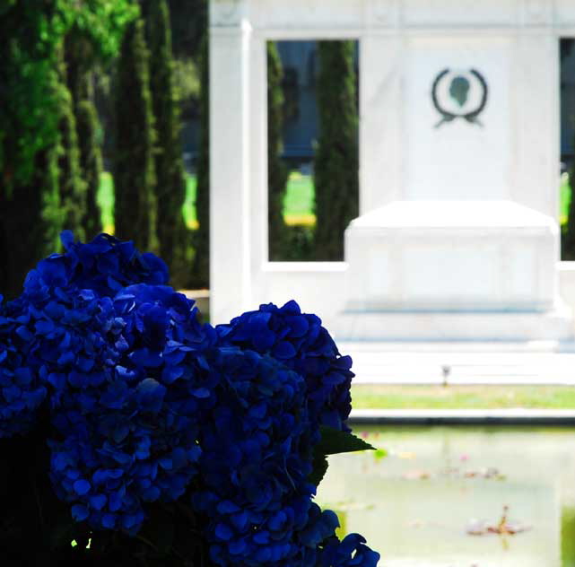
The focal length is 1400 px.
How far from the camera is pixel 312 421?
2.25 metres

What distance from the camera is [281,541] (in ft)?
6.59

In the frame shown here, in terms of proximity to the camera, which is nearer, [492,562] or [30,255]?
[492,562]

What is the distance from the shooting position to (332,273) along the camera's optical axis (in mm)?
13898

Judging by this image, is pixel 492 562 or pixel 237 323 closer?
pixel 237 323

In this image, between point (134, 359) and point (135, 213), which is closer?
point (134, 359)

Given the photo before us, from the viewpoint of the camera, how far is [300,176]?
4122cm

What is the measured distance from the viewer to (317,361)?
2.24m

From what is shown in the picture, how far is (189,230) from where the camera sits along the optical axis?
20.8m

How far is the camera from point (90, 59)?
18844mm

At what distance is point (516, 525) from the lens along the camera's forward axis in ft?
21.4

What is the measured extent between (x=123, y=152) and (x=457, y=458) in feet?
40.8

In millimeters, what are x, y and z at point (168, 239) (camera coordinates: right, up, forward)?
(-1741, 648, 20422)

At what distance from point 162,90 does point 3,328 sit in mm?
18686

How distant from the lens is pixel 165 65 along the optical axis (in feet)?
66.8

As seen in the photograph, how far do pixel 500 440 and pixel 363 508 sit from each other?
2.03 meters

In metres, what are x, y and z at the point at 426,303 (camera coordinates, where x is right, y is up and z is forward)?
(1.33, -0.19, 13.41)

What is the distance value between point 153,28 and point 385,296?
27.4 ft

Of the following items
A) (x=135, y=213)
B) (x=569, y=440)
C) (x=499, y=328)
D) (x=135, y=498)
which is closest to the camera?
(x=135, y=498)

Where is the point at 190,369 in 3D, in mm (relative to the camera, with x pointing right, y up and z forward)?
(-138, -122, 1995)

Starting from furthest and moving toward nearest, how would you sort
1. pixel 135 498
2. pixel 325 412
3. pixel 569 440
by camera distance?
pixel 569 440
pixel 325 412
pixel 135 498

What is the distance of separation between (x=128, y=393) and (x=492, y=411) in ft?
25.1

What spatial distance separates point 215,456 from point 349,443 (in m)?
0.32
